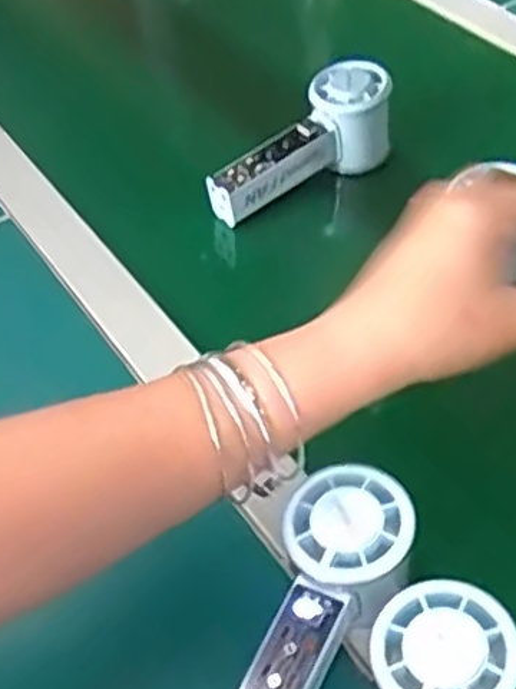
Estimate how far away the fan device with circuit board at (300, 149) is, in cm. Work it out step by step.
Edge pixels: (205, 179), (389, 102)
Real size ≈ 14.5 cm
Size in pixels = √((389 − 205)² + (179 − 102)²) = 199 px
Focal length ≈ 850 px
Distance from the camera = focal length × real size ÷ size in pixels = 850 × 14.5 ÷ 199 = 61.9 cm
